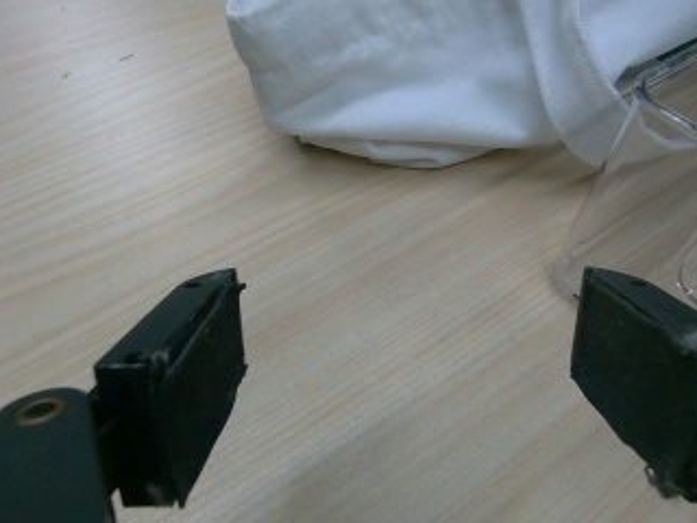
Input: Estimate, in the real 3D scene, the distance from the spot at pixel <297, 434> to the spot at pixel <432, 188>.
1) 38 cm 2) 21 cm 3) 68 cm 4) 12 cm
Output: 4
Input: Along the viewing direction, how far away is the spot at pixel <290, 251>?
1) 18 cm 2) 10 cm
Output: 1
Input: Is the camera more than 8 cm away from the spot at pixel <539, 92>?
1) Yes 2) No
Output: 1
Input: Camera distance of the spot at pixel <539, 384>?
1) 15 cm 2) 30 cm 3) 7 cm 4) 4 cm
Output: 1
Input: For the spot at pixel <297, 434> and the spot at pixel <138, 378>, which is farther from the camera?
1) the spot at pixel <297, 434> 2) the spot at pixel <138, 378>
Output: 1
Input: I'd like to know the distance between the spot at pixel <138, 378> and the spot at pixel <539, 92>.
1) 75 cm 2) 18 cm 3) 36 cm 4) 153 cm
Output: 2
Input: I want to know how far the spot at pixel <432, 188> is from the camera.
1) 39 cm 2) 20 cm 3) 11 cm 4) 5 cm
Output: 2
